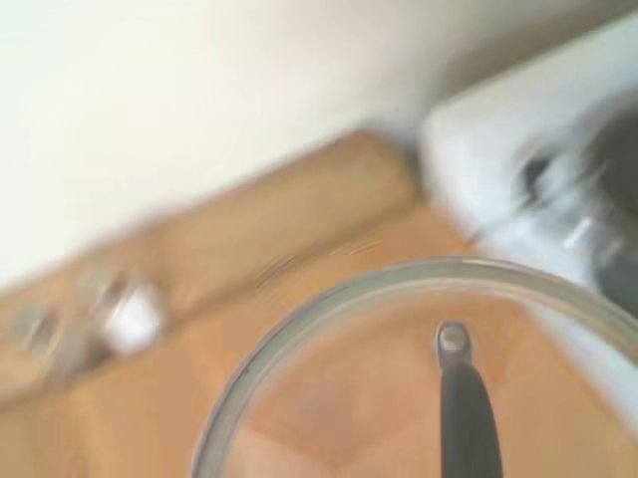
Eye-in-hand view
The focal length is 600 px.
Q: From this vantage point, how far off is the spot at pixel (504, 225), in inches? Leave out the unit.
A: 20.0
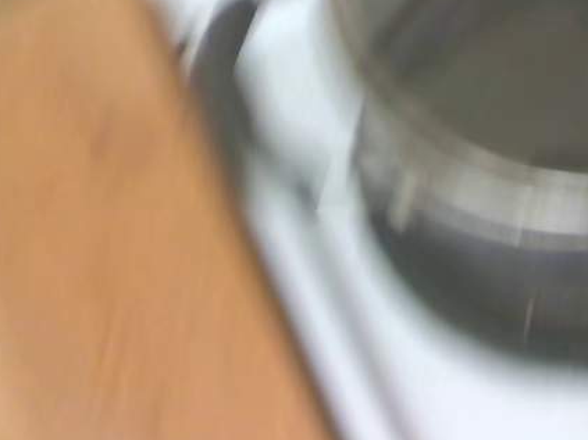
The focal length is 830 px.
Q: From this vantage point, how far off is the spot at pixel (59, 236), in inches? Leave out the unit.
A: 13.9
